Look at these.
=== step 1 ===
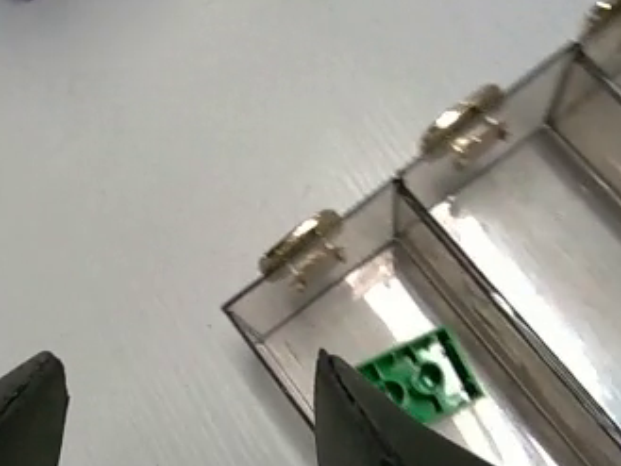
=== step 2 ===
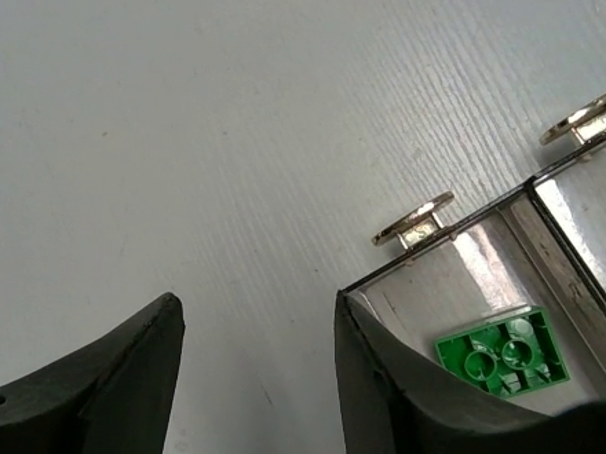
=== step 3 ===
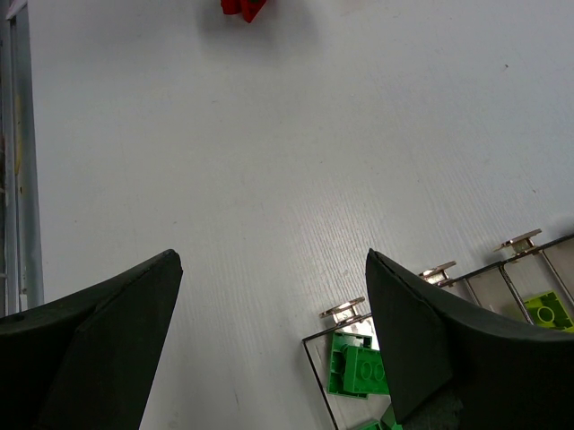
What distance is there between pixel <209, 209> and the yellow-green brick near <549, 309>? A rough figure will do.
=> 0.31 metres
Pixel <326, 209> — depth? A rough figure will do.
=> 0.35 metres
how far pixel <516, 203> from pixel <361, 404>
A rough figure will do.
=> 0.24 metres
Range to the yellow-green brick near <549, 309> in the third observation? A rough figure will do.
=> 0.29 metres
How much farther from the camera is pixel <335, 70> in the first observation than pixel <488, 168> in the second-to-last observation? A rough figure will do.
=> 0.10 metres
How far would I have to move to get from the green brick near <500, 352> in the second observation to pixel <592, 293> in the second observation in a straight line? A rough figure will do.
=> 0.05 metres
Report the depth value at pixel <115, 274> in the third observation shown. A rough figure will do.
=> 0.33 metres
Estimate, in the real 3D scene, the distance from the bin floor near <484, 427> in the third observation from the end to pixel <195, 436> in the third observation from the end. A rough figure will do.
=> 0.12 metres
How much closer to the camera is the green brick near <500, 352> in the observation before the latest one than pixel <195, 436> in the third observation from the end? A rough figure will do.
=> 0.09 metres
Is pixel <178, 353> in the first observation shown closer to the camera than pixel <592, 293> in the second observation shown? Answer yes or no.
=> no
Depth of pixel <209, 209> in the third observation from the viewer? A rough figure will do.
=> 0.35 metres
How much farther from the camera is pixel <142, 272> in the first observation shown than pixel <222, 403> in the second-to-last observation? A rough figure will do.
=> 0.06 metres
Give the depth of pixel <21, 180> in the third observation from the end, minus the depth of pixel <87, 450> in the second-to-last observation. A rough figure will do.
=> 0.29 metres
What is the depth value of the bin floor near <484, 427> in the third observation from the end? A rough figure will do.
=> 0.30 metres
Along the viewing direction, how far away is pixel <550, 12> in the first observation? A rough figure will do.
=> 0.36 metres
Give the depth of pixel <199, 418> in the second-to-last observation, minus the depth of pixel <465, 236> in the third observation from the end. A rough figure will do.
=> -0.05 metres
